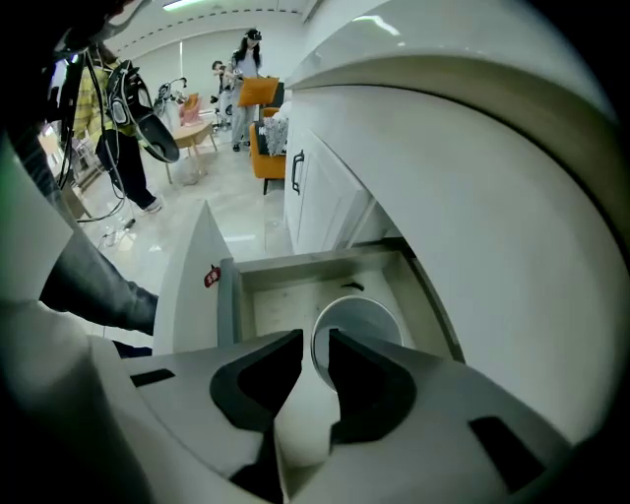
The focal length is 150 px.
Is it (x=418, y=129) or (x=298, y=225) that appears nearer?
(x=418, y=129)

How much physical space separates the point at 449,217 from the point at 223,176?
5.710 feet

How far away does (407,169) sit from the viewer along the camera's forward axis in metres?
0.085

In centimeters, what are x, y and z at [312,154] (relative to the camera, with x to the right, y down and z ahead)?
(-0.7, -21.3, 28.8)

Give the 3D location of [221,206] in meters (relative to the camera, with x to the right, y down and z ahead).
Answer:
(-0.725, -0.354, 1.010)

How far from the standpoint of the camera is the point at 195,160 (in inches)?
51.19

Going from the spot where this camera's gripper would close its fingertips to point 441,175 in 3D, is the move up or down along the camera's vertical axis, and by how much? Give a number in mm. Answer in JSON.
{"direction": "up", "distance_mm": 96}

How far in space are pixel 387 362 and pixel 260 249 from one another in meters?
0.872

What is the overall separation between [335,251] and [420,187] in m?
0.133

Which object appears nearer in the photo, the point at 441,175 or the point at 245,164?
the point at 441,175

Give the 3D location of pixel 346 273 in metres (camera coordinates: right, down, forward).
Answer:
(0.047, 0.032, 0.220)

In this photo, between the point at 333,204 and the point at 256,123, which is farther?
the point at 256,123

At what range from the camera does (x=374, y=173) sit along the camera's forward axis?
120mm

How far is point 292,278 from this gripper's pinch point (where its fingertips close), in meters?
0.096

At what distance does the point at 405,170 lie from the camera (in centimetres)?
8.7

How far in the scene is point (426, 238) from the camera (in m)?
0.081

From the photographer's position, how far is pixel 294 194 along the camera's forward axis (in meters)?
0.530

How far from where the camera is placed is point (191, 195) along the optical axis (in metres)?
1.046

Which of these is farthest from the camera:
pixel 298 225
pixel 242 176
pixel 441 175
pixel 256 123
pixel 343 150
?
pixel 242 176

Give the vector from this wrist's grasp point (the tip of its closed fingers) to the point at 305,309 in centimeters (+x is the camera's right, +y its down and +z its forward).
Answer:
(-0.7, 2.6, 8.7)

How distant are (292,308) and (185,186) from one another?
5.691 feet

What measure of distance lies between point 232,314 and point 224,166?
6.260 ft

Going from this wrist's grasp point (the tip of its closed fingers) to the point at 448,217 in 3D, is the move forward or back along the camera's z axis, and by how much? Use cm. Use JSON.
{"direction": "back", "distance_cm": 4.2}

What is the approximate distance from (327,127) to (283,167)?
969 millimetres

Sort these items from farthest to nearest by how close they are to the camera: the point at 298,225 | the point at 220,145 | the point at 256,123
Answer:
the point at 220,145 > the point at 256,123 > the point at 298,225

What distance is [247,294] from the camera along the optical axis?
18.9 centimetres

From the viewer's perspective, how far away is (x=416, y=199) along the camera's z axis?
0.275 ft
